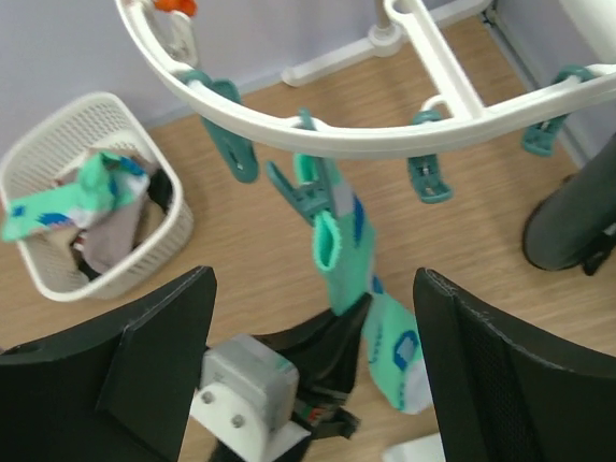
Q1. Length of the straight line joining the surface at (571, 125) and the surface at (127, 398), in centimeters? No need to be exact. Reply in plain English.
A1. The surface at (127, 398) lies at a distance from the surface at (571, 125) of about 65 cm.

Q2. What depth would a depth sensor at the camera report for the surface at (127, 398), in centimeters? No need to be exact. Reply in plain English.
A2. The surface at (127, 398) appears at a camera distance of 9 cm.

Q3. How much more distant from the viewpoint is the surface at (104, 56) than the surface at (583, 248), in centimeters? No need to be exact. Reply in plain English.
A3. The surface at (104, 56) is more remote from the camera than the surface at (583, 248) by 22 cm.

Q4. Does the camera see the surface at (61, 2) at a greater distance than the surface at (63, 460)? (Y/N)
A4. Y

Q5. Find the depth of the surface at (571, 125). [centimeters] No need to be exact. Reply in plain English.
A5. The surface at (571, 125) is at a depth of 57 cm.

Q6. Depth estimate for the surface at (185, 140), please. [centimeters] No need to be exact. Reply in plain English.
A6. Seen from the camera, the surface at (185, 140) lies at a depth of 74 cm.

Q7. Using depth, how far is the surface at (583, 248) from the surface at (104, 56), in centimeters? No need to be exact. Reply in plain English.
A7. The actual distance between the surface at (583, 248) and the surface at (104, 56) is close to 73 cm.

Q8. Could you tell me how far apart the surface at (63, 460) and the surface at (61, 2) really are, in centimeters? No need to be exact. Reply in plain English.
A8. The surface at (63, 460) and the surface at (61, 2) are 70 cm apart.

